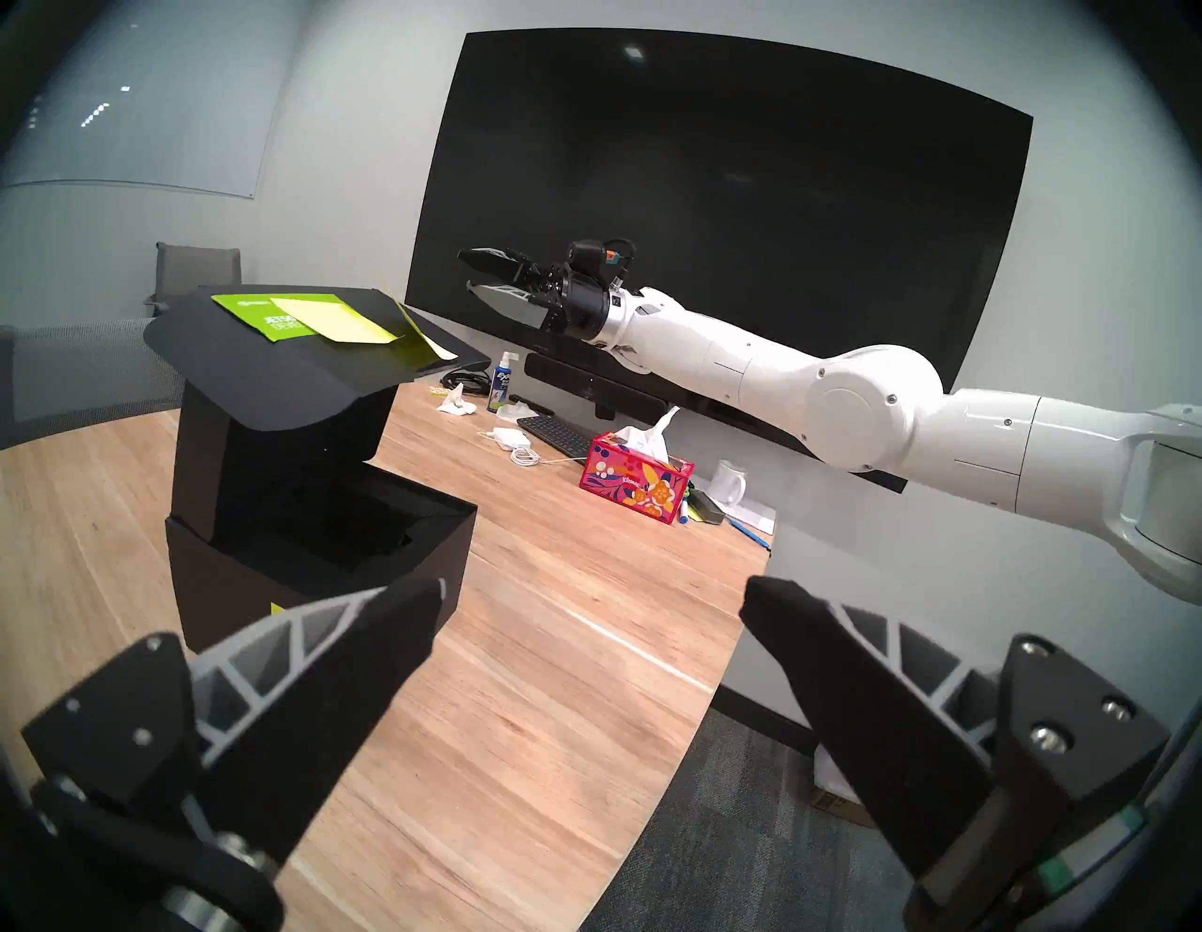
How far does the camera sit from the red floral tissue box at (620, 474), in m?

1.013 metres

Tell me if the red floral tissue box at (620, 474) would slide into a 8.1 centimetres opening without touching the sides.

no

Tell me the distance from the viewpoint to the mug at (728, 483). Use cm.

120.1 centimetres

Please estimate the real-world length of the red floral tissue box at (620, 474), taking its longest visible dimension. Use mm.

226 millimetres

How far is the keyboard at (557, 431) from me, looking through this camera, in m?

1.364 metres

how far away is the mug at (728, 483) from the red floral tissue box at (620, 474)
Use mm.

353 millimetres

